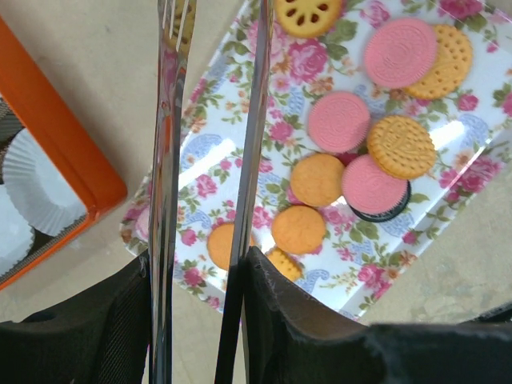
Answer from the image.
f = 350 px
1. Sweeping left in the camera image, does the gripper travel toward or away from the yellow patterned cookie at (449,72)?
Away from
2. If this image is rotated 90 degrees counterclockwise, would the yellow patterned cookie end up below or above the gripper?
Above
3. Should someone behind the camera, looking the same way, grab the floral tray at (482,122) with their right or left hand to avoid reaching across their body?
Right
